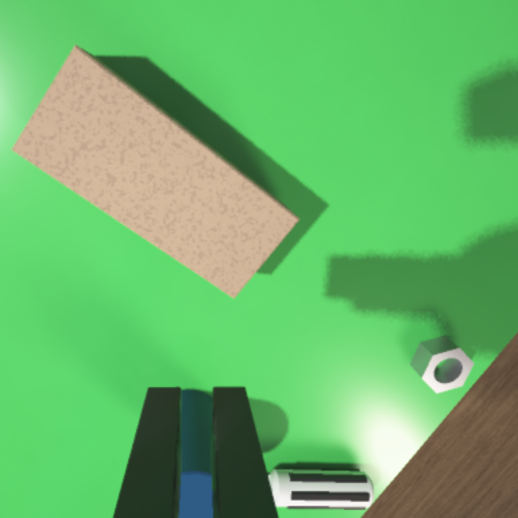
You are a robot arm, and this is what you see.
Query: How much should the claw move across and up or down to aim at the screwdriver? I need it in cm.
Result: 7.0 cm to the right / 13.8 cm down
Query: Which way and how far, horizontally and vertically, to line the fingers up with the box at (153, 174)? I need it in cm.
Result: 1.6 cm to the left / 4.8 cm up
Query: Check the distance from my fingertips to the nut. I need it in cm.
Result: 19.8 cm
Query: From what the wrist cam shows, up or down to be dead-on the surface at (352, 138)?
Result: up
Query: Is the box beyond where the jaws end up after a 4.3 cm advance along their pointing direction?
Result: yes
Query: Tell me whether the surface at (328, 157) is above or below the gripper axis in the wrist view, and how far. I need it in cm.
Result: 5.0 cm up
Query: how far are the fingertips from the surface at (244, 128)? I need it in cm.
Result: 13.6 cm
Query: Along the gripper's pointing direction, would the screwdriver lie beyond a 4 cm advance?
Result: yes
